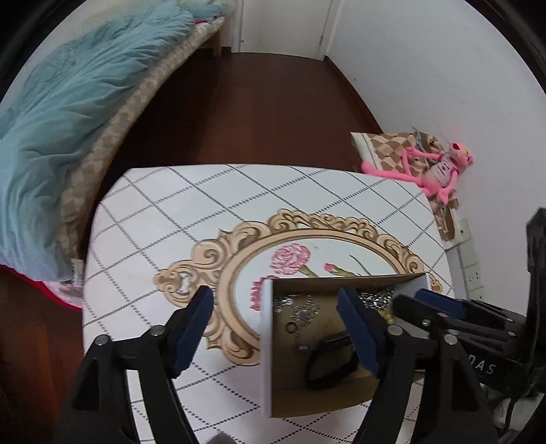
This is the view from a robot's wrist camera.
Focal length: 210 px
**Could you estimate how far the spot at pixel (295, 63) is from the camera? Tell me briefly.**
Roughly 1449 mm.

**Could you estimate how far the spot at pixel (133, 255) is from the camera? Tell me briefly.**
Roughly 218 mm.

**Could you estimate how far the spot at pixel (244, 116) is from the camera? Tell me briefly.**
Roughly 988 mm.

